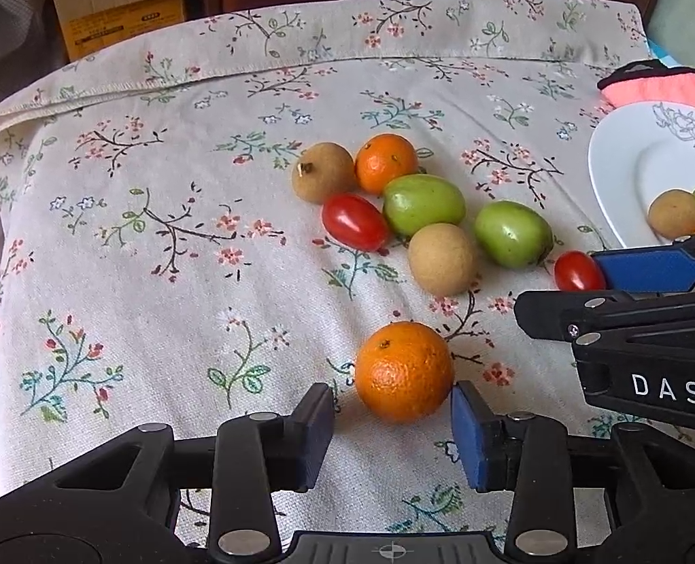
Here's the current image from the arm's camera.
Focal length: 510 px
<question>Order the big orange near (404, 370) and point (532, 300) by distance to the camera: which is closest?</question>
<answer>big orange near (404, 370)</answer>
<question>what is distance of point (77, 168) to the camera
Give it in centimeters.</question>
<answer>24.7</answer>
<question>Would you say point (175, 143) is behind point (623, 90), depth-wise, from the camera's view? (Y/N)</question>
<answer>N</answer>
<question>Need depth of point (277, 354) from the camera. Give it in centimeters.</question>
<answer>18.6</answer>
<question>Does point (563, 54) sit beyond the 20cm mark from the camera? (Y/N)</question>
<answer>Y</answer>
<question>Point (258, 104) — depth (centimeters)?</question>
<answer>29.0</answer>
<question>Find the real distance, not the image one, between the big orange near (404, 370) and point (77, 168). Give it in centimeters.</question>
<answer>21.1</answer>
